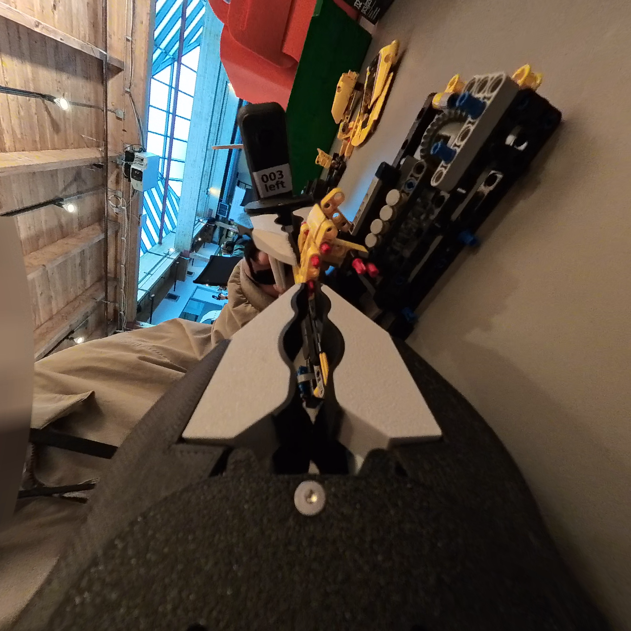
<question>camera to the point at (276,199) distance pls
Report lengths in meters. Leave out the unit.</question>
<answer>0.287</answer>
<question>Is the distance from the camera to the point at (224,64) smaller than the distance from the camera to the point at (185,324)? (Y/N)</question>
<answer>N</answer>
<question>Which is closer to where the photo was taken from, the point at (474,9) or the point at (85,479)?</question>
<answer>point at (474,9)</answer>
